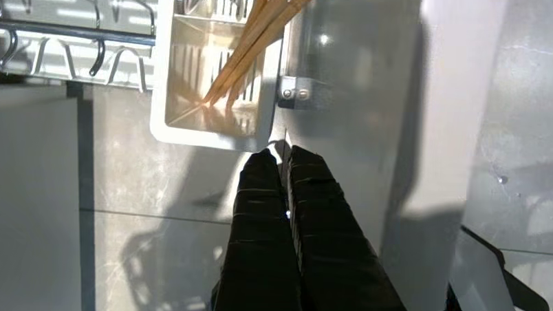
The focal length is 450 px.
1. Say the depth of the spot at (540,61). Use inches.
33.5 in
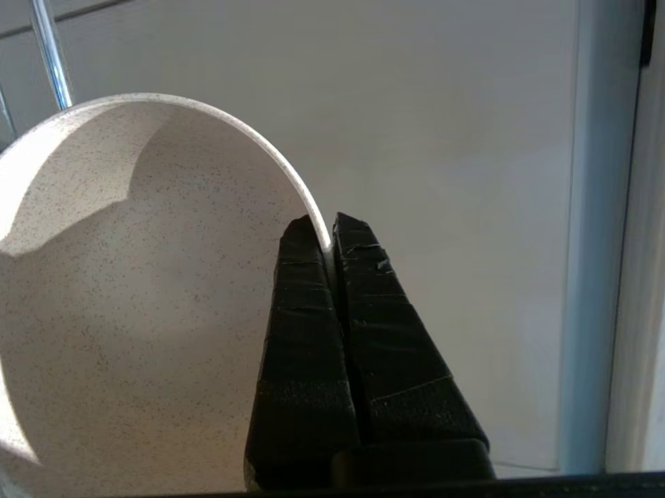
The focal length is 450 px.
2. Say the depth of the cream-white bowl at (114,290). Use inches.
6.8 in
